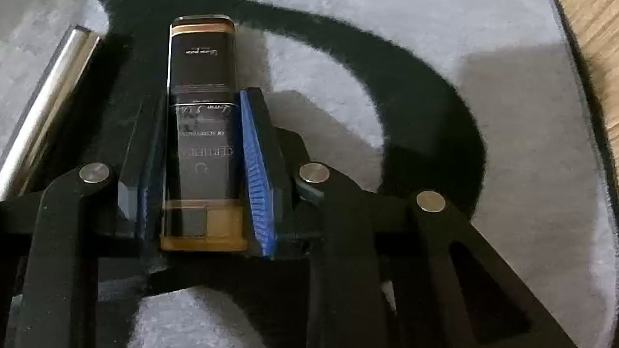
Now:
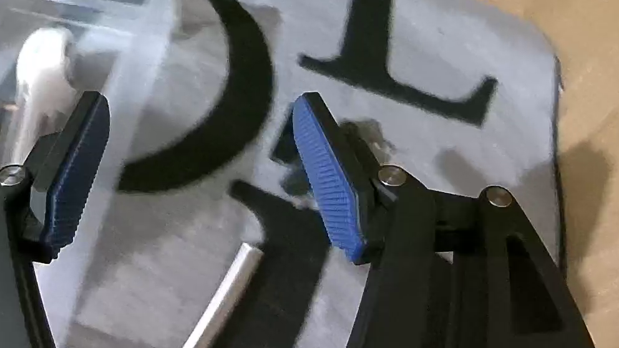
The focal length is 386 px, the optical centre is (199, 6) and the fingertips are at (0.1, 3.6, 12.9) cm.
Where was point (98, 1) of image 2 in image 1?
out of view
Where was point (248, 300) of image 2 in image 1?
[87, 116]
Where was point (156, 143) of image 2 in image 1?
out of view
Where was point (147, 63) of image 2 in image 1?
out of view
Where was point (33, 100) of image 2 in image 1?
out of view
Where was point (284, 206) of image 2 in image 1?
out of view
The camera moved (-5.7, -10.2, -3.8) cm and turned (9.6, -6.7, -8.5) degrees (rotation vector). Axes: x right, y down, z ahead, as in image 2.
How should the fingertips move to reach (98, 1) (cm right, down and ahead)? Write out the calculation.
In image 1: out of view, so can't triangulate
Depth ≈ 30.2 cm
Right of the camera = (x - centre x) · depth / focal length = (98 - 199) · 30.2 / 386 = -7.9 cm
Down from the camera = (y - centre y) · depth / focal length = (1 - 6) · 30.2 / 386 = -0.4 cm
Offset = (right, down, depth) - fingertips = (-7.9, -0.4, 30.2) - (0.1, 3.6, 12.9) = (-8.0, -4.0, 17.3) cm
Is that point where the fingertips would close? no
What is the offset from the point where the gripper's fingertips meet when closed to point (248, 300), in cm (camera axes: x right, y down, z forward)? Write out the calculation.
In image 1: (87, 116)
Lens distortion: too large to triangulate
Depth ≈ 16.0 cm
Right of the camera ≈ 2.6 cm
Down from the camera ≈ 15.7 cm
Offset = (right, down, depth) - fingertips = (2.6, 15.7, 16.0) - (0.1, 3.6, 12.9) = (2.5, 12.1, 3.1) cm
Is that point where the fingertips would close? no
